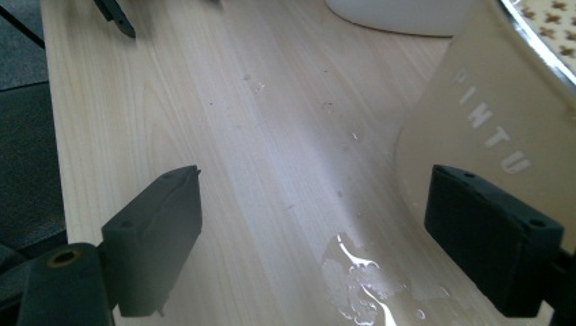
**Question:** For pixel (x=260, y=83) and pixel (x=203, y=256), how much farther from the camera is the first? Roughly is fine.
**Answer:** 59 mm

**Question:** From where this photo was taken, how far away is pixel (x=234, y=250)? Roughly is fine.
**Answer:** 187 mm

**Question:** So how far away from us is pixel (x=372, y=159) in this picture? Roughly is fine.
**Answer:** 217 mm

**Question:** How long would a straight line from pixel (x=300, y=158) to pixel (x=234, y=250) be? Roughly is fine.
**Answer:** 79 mm

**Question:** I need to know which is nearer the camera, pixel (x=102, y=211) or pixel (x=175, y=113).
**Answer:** pixel (x=102, y=211)

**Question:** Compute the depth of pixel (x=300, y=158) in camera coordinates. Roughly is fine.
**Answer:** 216 mm

